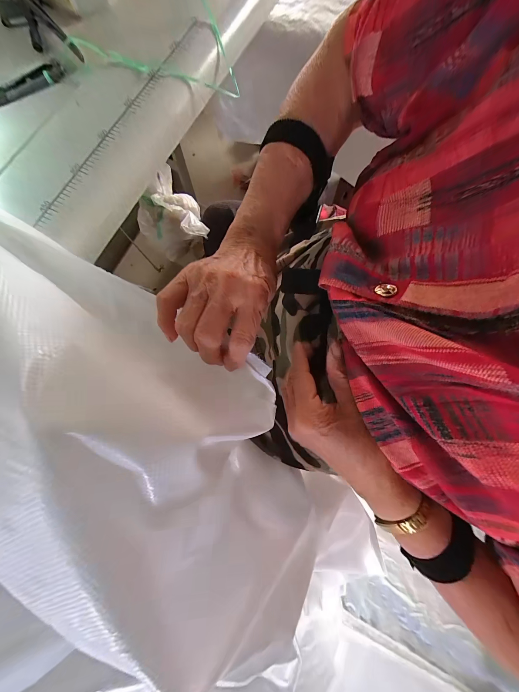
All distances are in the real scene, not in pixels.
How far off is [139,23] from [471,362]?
484 millimetres

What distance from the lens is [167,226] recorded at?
46.3 centimetres

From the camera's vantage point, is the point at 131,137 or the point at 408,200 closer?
the point at 408,200

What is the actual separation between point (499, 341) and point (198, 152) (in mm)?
1096

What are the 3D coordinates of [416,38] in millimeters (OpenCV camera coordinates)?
(108, -211, 171)

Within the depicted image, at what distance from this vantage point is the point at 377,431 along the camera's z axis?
0.185m

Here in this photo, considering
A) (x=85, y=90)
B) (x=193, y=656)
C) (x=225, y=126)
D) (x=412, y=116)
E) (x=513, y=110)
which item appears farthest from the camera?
(x=225, y=126)

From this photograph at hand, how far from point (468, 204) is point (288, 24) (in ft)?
2.151

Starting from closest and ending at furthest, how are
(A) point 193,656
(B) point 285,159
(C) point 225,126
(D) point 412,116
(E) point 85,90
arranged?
(A) point 193,656
(D) point 412,116
(B) point 285,159
(E) point 85,90
(C) point 225,126

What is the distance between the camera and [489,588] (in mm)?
181

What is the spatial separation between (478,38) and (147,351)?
0.998ft

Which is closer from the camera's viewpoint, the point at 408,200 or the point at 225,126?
the point at 408,200

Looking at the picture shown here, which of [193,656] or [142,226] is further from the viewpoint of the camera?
[142,226]

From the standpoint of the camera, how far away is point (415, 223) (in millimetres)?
175

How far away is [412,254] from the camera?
0.173m

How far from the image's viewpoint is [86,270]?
22.3 centimetres

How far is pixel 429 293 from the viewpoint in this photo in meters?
0.158

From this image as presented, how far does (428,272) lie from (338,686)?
1071 millimetres

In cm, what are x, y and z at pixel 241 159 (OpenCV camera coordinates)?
(-7.0, -72.3, 96.4)

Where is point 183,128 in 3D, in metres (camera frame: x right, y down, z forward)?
(-0.094, -0.267, 0.306)

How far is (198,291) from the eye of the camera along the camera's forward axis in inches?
7.50

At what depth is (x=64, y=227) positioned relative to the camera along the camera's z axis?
24.7 cm

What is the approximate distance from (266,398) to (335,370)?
0.069m
